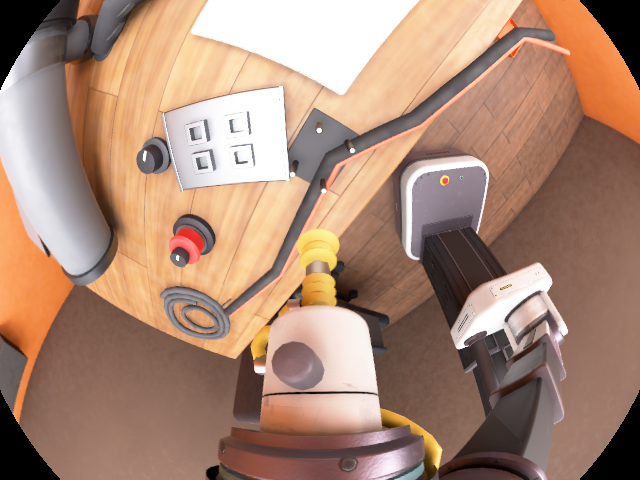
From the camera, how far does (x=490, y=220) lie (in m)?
1.24

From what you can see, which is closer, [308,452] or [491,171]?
[308,452]

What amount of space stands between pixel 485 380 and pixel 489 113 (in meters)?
1.29

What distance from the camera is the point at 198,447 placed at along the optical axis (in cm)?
82.3

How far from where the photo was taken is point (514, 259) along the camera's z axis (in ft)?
3.73

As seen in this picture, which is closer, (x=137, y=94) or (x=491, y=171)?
(x=137, y=94)

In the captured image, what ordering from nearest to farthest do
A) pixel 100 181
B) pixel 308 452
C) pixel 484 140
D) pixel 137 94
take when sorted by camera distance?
pixel 308 452 → pixel 137 94 → pixel 100 181 → pixel 484 140

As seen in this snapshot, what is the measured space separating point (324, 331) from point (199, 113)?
1.129 feet

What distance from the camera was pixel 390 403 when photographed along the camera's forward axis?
1529 mm

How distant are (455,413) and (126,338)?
2610mm

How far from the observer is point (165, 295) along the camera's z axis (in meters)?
0.53

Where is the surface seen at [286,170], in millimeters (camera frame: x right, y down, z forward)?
(-52, -107, 314)

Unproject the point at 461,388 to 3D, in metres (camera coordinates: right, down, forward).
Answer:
(1.057, 1.109, 1.066)

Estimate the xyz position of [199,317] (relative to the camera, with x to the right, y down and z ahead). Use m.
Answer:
(-0.417, 0.268, 0.623)

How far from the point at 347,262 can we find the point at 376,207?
18.07 inches

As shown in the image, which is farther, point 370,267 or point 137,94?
point 370,267

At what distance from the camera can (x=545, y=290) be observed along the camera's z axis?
1.292 feet

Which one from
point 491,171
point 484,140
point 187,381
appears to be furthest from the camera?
point 187,381

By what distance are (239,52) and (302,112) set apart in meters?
0.14

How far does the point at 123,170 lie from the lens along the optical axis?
294 mm

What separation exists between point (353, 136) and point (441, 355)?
1827 mm

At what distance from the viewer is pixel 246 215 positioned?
37.8cm

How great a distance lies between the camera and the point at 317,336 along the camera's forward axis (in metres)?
0.06
